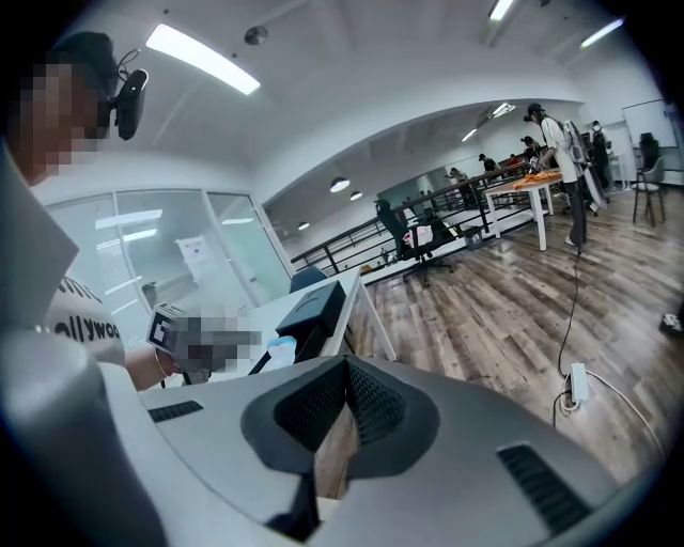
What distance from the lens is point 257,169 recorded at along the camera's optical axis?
2252mm

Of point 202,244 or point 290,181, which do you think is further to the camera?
point 290,181

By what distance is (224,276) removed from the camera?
5.018 feet

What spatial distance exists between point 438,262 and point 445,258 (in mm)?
179

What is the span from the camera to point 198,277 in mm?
1228

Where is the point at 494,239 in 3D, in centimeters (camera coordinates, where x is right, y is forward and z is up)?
(208.1, 177.7, 50.4)

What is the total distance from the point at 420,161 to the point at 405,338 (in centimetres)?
484.3

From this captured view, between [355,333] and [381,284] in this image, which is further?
[381,284]

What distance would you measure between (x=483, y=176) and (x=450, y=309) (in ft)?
7.056

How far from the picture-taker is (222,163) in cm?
174.1

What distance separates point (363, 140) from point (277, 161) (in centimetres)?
138.1

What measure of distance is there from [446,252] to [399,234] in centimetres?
85.1

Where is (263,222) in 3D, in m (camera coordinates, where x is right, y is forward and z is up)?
(-1.323, 2.365, 0.849)

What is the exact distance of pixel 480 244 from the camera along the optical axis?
1.788 metres

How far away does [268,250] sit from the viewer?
93.06 inches

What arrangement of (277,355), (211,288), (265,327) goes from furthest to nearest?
(211,288)
(265,327)
(277,355)

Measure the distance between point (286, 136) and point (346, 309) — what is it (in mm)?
2898

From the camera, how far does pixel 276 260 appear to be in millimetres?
2464

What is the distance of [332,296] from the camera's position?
0.472m

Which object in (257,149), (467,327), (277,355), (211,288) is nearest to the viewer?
(277,355)

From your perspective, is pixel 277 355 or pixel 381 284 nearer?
pixel 277 355

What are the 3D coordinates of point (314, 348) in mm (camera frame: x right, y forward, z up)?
(-66, 324, -156)

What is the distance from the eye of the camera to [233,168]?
192.9cm
